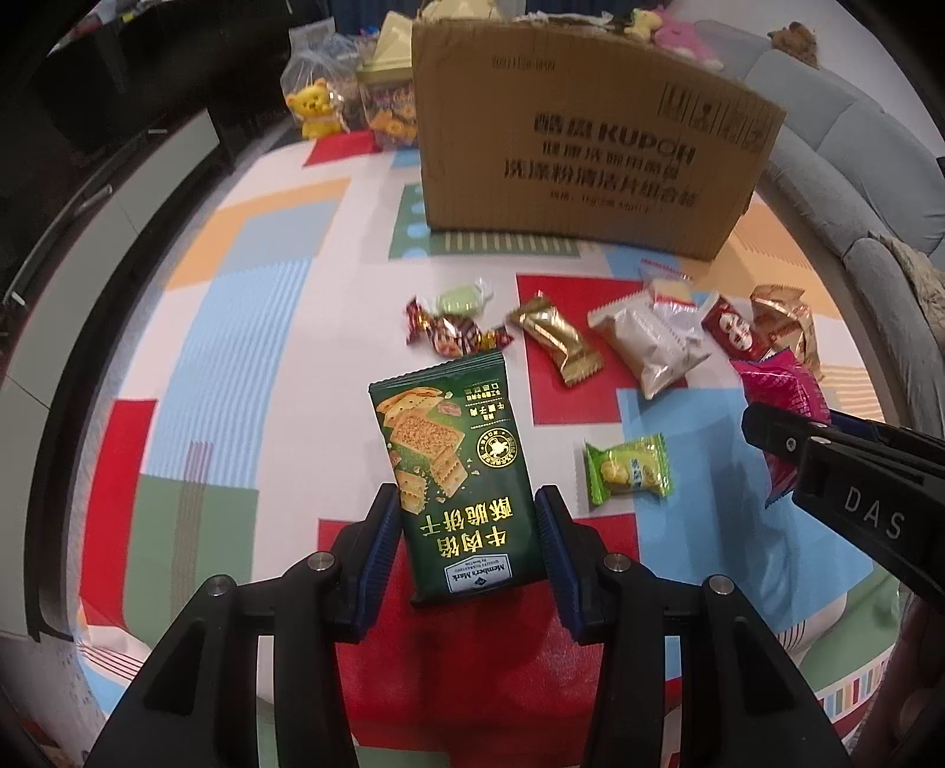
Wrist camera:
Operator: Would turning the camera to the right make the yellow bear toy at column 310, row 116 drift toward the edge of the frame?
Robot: yes
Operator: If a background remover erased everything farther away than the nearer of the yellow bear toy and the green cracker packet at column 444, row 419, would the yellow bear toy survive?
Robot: no
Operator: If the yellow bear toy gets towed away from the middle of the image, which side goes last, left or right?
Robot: right
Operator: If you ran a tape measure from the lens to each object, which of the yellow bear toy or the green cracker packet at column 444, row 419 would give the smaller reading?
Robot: the green cracker packet
